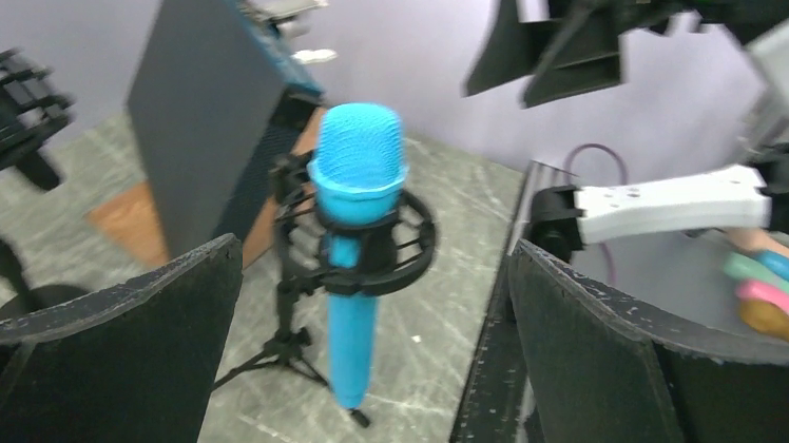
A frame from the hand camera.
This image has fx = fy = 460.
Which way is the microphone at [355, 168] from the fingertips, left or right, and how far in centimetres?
Left: 1.3 centimetres
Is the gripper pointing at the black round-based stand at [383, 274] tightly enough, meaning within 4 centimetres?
No
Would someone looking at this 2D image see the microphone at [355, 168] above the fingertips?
Yes
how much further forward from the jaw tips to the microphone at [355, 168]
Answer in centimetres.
7.1 centimetres
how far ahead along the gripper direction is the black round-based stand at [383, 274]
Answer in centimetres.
3.8 centimetres
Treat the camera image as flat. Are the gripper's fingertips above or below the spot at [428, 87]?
Below
